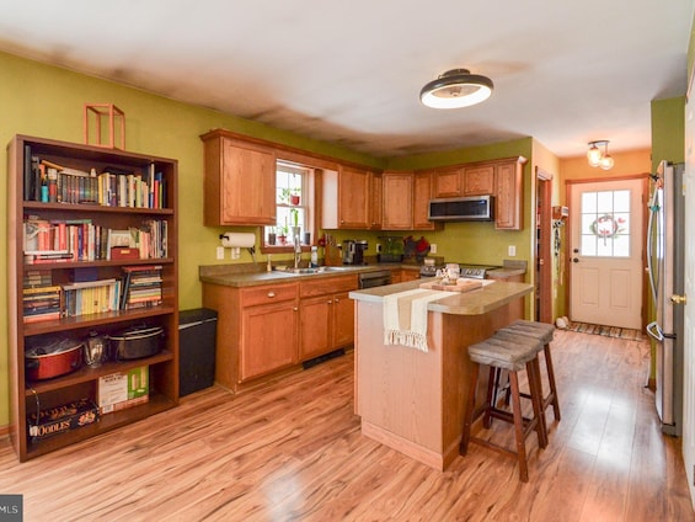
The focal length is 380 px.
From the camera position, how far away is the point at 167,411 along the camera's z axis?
2.70m

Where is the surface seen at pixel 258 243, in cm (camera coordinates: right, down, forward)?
(-90, -18, 381)

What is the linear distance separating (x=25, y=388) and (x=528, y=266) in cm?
464

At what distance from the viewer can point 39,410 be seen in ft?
7.67

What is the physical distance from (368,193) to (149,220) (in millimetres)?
2745

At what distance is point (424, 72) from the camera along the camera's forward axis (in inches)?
107

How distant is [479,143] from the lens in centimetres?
470

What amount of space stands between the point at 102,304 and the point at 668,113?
460 centimetres

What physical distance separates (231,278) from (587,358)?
3.66 m

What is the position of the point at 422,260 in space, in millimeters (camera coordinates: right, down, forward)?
(1023, -8, 5254)

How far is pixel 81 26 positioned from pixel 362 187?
320 cm

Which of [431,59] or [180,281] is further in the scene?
[180,281]

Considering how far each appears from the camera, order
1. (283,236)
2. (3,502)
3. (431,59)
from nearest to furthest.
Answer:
(3,502), (431,59), (283,236)

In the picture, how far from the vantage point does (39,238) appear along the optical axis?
224cm

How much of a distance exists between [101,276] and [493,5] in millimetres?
2980

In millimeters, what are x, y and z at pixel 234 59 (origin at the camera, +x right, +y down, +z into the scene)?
(-753, -1333, 2484)

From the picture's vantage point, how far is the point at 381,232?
5.55m

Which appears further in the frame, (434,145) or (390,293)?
(434,145)

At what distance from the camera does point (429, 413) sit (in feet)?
6.88

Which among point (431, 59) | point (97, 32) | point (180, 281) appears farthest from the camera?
point (180, 281)

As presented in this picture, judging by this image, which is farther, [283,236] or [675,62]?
[283,236]

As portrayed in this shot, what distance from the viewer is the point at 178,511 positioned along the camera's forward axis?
1723 millimetres

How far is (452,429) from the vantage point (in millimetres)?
2165
